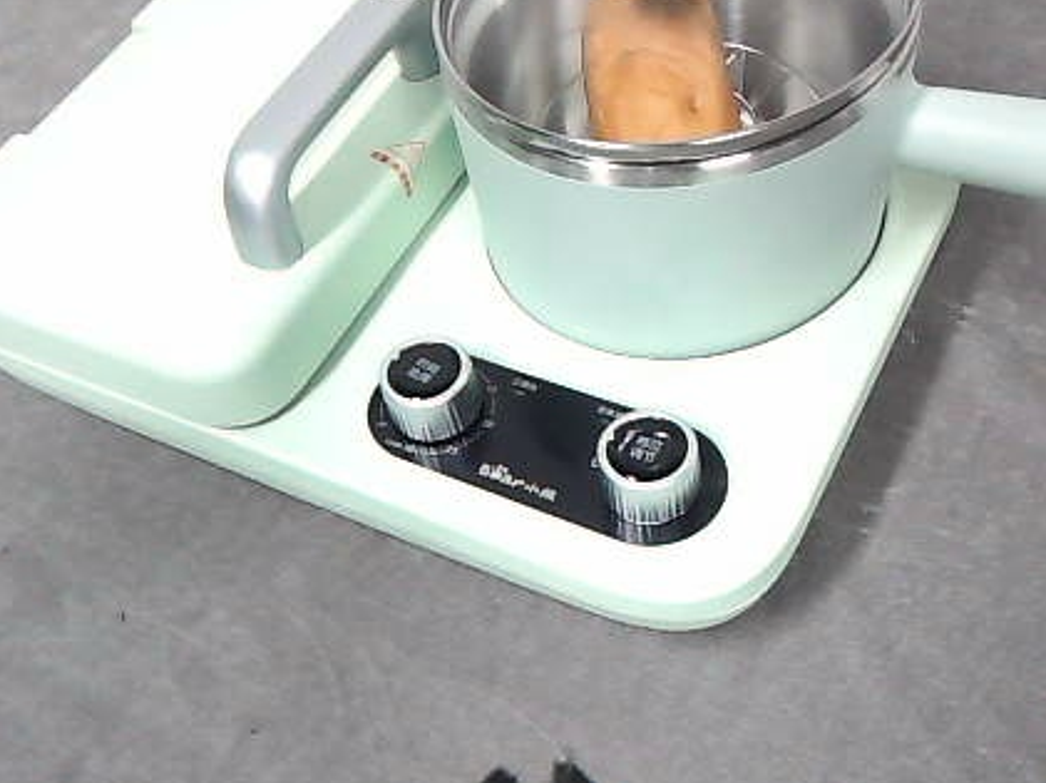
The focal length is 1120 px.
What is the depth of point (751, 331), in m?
0.394
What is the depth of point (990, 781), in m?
0.364
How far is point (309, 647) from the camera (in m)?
0.424
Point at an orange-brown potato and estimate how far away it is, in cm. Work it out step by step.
Location: (654, 45)
Opposite edges: (585, 64), (724, 64)
Apparent size = 724 - 585 = 139 px
Real size ≈ 4.6 cm
Depth = focal length * real size / apparent size = 1120 * 4.6 / 139 = 37.1 cm
